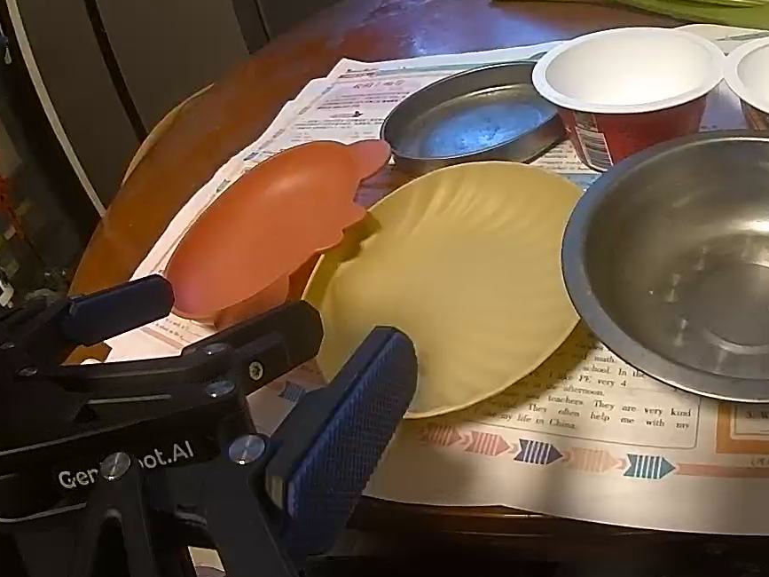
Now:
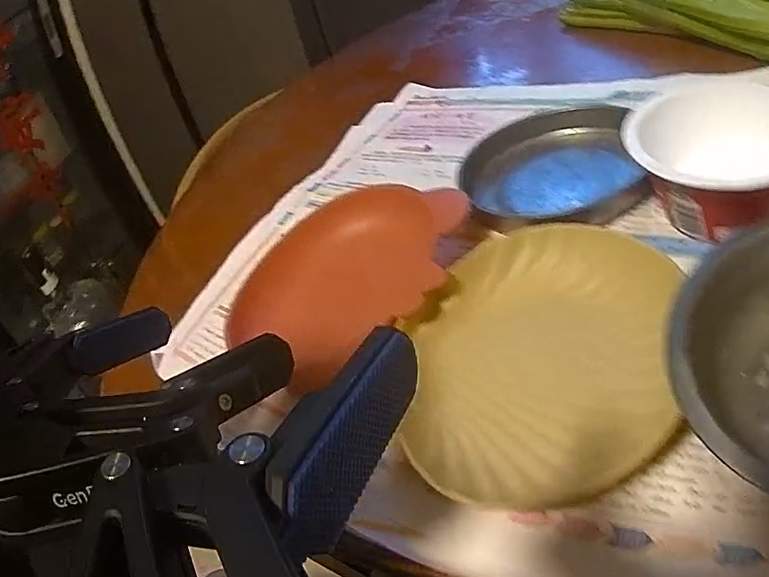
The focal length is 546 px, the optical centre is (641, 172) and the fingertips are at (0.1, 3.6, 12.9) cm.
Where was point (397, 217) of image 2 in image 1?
[324, 169]
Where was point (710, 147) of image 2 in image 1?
[613, 80]
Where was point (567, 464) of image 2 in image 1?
[475, 380]
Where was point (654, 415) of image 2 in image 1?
[558, 330]
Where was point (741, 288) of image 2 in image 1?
[639, 206]
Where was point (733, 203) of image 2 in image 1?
[635, 130]
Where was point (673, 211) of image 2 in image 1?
[582, 146]
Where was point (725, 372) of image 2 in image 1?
[630, 289]
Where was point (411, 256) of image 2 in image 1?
[336, 202]
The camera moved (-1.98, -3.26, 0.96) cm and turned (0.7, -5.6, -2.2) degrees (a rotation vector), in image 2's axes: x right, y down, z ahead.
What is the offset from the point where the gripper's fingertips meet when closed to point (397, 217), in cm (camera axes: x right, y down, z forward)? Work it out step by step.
Match in image 1: (324, 169)
Lens distortion: too large to triangulate
Depth ~ 31.7 cm
Right of the camera ~ -15.3 cm
Down from the camera ~ 2.8 cm
From the fingertips = (right, down, depth) - fingertips = (-15.3, 2.8, 31.7) - (0.1, 3.6, 12.9) = (-15.4, -0.8, 18.8) cm
Between the fingers? no
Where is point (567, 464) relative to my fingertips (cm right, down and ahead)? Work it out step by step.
Match in image 1: (475, 380)
Lens distortion: too large to triangulate
Depth ~ 19.1 cm
Right of the camera ~ -2.9 cm
Down from the camera ~ 11.5 cm
From the fingertips = (right, down, depth) - fingertips = (-2.9, 11.5, 19.1) - (0.1, 3.6, 12.9) = (-3.0, 7.9, 6.2) cm
Between the fingers? no
